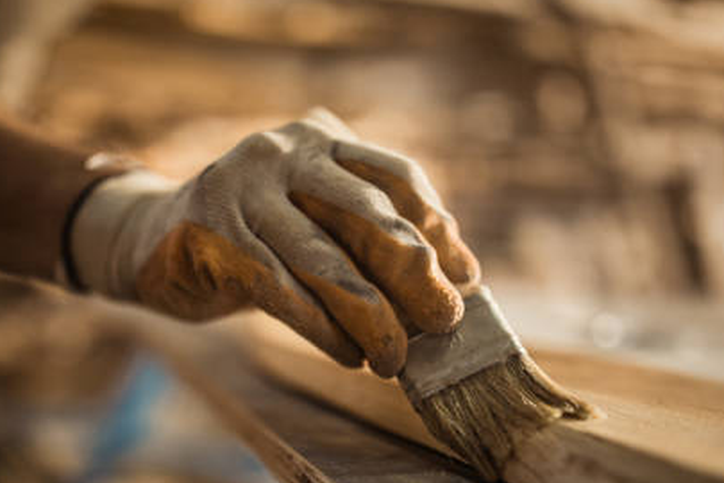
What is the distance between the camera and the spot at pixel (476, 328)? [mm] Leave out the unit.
337
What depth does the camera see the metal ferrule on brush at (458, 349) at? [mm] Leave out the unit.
332
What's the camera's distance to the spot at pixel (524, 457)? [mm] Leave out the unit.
307
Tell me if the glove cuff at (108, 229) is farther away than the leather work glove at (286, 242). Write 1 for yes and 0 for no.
1
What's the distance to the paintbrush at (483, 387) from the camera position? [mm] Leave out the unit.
321
